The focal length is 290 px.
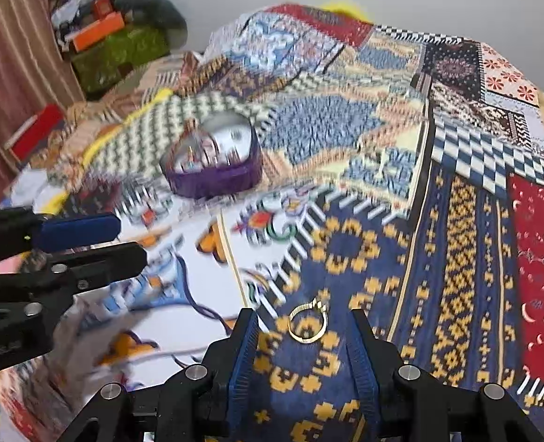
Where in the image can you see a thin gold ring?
(307, 322)

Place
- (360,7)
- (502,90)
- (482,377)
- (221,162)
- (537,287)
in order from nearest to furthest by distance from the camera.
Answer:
(482,377), (537,287), (221,162), (502,90), (360,7)

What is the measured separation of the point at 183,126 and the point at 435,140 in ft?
0.946

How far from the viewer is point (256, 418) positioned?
101 mm

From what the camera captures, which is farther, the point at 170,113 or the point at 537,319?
the point at 170,113

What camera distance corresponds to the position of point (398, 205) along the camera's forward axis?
0.604 ft

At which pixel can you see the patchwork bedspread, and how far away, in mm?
[457, 237], 167 mm

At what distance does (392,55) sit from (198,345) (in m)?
0.680

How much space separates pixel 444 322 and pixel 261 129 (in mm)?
265

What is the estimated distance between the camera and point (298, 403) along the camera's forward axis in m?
0.105

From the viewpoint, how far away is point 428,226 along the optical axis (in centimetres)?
17.6

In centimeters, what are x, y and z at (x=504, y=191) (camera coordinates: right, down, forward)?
(20.6, -3.2, 19.7)

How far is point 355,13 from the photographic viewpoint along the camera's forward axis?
1053mm

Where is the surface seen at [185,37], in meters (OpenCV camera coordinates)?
(-0.543, -1.117, 1.447)

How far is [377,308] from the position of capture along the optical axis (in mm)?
136

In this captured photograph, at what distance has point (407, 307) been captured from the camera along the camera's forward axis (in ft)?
0.440

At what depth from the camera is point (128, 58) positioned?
1.245 metres

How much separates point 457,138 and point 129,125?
415 mm

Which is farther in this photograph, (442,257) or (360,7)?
(360,7)
